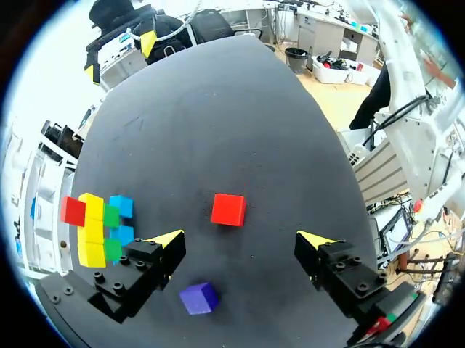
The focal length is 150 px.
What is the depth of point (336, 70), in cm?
109.3
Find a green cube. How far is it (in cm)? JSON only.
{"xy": [110, 212], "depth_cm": 14.9}
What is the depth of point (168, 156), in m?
0.22
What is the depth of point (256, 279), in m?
0.14
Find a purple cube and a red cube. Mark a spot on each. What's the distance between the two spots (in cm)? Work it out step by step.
Purple cube: pixel (199, 297), depth ≈ 11.8 cm
Red cube: pixel (228, 206), depth ≈ 15.1 cm
Difference in the image plane ≈ 10.1 cm
Depth difference = 15.1 − 11.8 = 3.3 cm
Distance = √(difference in the image plane² + depth difference²) = √(10.1² + 3.3²) = 10.6 cm
